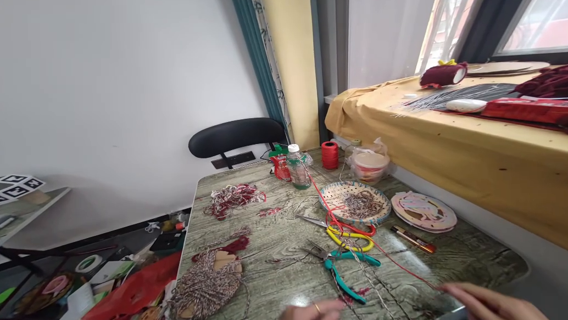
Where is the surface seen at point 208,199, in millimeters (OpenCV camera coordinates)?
(-275, 191, 645)

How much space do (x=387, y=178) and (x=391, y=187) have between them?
0.051m

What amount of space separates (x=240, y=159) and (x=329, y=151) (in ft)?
2.177

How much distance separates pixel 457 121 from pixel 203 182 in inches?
32.95

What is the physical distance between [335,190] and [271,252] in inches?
11.41

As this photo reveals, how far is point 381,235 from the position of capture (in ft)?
1.425

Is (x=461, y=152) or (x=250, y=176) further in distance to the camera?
(x=250, y=176)

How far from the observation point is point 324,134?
81.6 centimetres

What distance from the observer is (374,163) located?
47.7 centimetres

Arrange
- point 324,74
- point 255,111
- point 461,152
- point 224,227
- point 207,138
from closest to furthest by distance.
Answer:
point 461,152
point 224,227
point 324,74
point 207,138
point 255,111

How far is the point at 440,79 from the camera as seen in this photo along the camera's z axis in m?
0.477

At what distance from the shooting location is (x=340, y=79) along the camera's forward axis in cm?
57.4

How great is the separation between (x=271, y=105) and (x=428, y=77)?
1.941ft

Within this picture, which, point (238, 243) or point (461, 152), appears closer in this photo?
point (461, 152)

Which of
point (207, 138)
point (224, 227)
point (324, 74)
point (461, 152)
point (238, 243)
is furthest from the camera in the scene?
point (207, 138)

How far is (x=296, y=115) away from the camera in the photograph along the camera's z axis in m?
0.693

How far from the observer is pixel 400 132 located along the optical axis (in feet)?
1.334

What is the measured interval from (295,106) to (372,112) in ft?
0.989

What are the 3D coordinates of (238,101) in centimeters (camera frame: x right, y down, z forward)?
(-22.9, -38.8, 84.5)

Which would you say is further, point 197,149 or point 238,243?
point 197,149

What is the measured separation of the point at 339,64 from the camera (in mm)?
545

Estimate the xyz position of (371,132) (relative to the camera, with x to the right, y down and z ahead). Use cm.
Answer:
(25.9, -10.8, 50.6)

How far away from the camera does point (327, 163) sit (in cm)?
66.1
